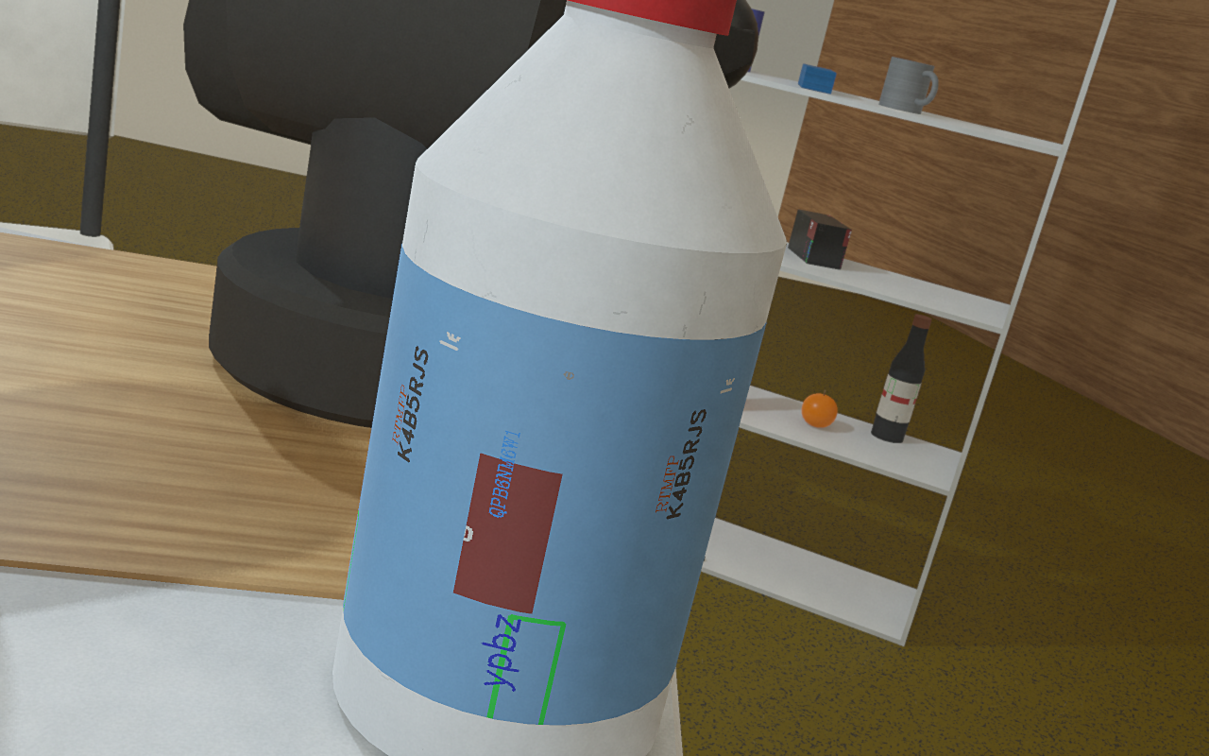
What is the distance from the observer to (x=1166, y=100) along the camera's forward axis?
3.85 metres

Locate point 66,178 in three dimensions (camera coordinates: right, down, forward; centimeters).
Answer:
(-175.8, -65.3, 393.5)

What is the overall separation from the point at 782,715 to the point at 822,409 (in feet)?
1.89

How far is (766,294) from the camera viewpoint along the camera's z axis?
204mm

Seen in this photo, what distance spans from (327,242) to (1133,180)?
405.7 centimetres

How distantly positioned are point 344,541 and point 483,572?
3.87 inches

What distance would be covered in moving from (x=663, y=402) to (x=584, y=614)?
40mm

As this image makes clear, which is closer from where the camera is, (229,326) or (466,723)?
(466,723)

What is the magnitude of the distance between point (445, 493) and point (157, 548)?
0.10 metres

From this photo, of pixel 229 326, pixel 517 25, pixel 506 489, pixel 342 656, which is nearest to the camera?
pixel 506 489

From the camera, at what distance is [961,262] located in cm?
464.8

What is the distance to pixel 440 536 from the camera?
0.662ft

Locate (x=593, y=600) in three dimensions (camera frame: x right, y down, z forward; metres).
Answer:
(-0.002, 0.038, 0.203)

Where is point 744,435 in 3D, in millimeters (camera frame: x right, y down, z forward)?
(344, 140, 2949)

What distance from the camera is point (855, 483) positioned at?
2793 millimetres

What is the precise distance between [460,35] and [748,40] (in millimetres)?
377

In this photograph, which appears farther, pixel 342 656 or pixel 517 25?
pixel 517 25

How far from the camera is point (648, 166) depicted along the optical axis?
0.612ft

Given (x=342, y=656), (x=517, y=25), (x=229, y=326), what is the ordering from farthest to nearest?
(x=229, y=326), (x=517, y=25), (x=342, y=656)

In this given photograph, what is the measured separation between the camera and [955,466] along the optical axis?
2.12 m

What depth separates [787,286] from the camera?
473.7cm

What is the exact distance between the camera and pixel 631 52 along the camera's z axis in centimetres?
19.1

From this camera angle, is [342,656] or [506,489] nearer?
[506,489]
